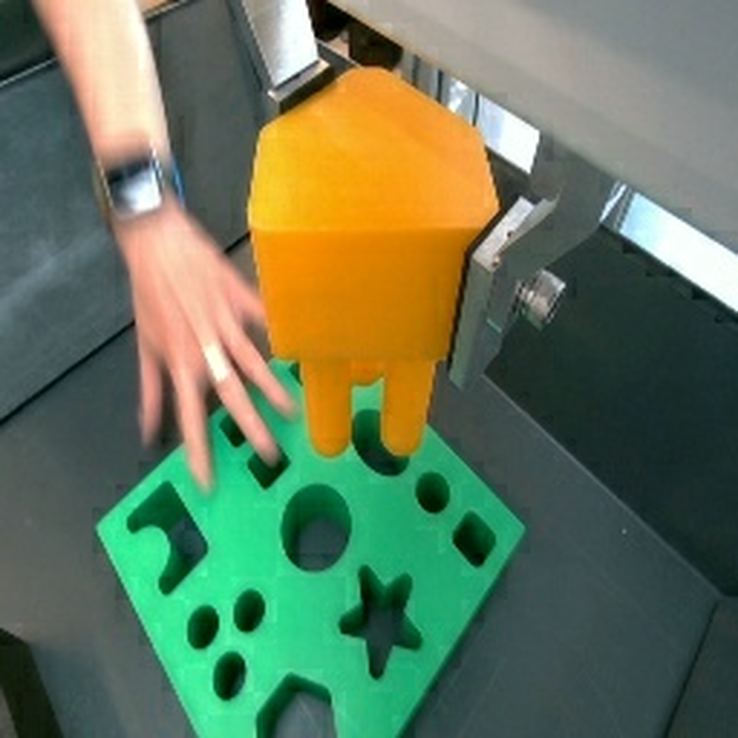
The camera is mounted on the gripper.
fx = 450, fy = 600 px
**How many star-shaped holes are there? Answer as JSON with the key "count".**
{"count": 1}

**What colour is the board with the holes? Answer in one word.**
Green

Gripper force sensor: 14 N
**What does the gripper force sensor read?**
The gripper force sensor reads 14 N.

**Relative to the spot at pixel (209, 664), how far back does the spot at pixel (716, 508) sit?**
0.047 m

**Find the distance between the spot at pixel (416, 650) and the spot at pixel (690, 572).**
0.238 m

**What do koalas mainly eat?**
Eucalyptus leaves

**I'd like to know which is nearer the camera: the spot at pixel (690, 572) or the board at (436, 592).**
The board at (436, 592)

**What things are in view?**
A hand, a watch, an orange block with pegs, a green board with cutouts, gripper jaws

